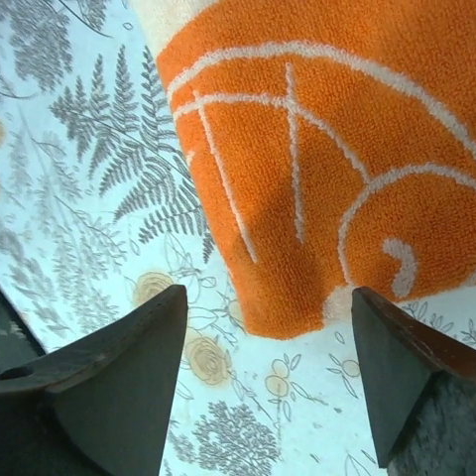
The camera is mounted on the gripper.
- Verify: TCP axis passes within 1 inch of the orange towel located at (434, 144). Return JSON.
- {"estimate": false}
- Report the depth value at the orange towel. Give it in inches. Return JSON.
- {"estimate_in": 5.4}
